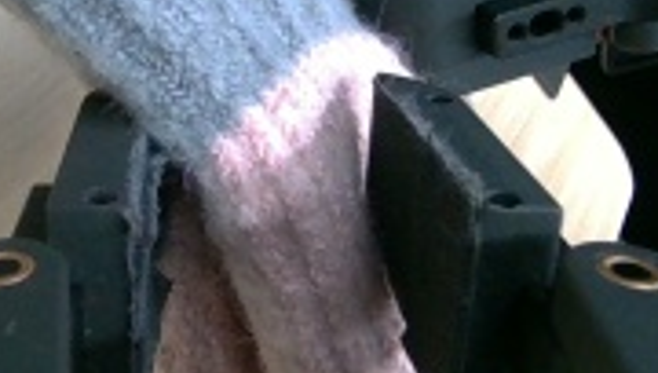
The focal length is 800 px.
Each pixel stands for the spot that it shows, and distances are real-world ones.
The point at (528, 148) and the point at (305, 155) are 32.7 cm apart.
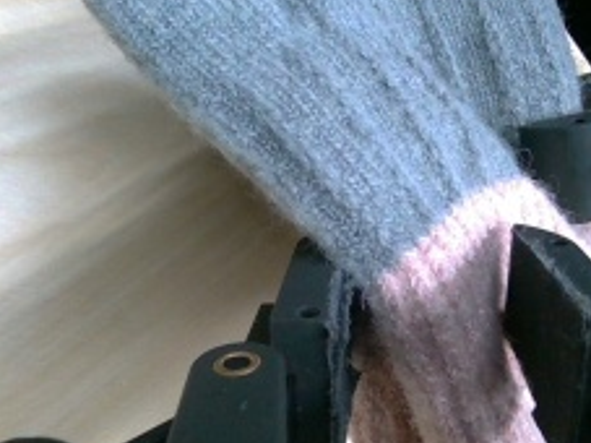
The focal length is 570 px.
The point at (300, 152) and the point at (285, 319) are 2.9 cm apart.
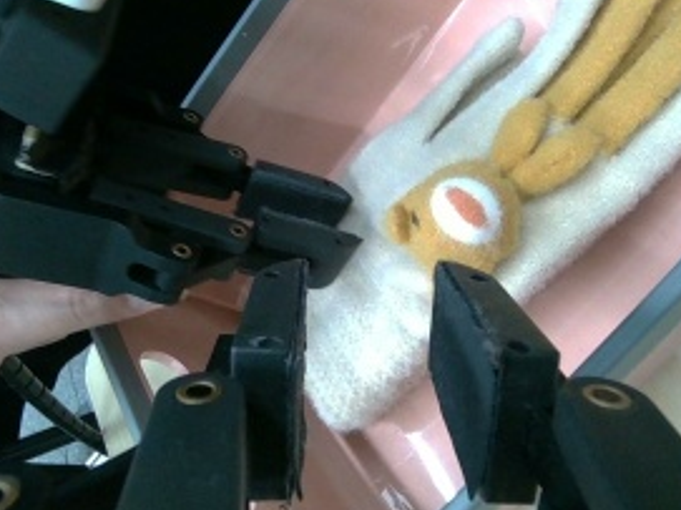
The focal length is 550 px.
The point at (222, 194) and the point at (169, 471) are 16.2 cm apart.
